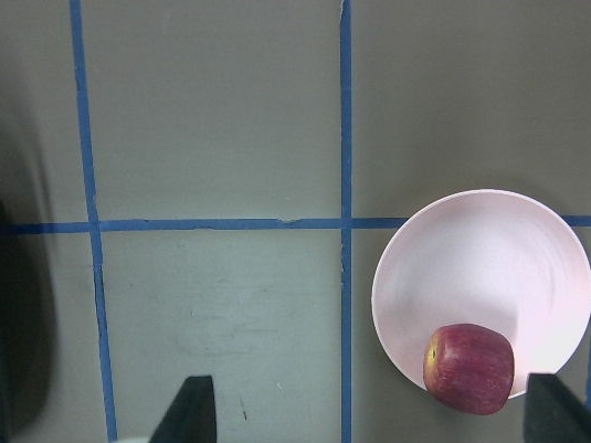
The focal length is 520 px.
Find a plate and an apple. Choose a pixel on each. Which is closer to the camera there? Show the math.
Plate: at (499, 265), depth ≈ 48.0 cm
Apple: at (471, 369), depth ≈ 42.3 cm
Depths: 42.3 < 48.0
Answer: apple
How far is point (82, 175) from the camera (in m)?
0.479
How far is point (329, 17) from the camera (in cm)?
44.9
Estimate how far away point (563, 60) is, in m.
0.451
